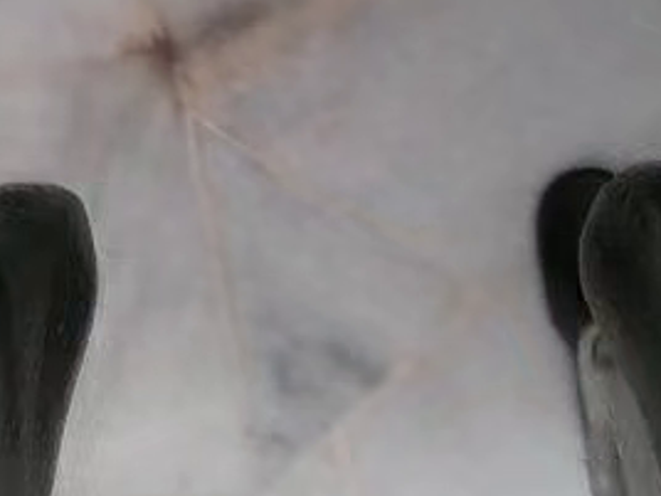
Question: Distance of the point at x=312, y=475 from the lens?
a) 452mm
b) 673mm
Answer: b)

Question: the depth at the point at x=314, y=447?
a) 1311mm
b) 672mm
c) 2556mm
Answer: b)

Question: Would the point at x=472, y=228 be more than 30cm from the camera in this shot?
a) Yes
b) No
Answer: a)

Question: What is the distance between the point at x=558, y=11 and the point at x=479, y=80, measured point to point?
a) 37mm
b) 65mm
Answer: b)

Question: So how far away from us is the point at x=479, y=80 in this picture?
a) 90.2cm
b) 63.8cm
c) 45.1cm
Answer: b)

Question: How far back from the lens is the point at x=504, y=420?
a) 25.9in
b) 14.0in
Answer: a)

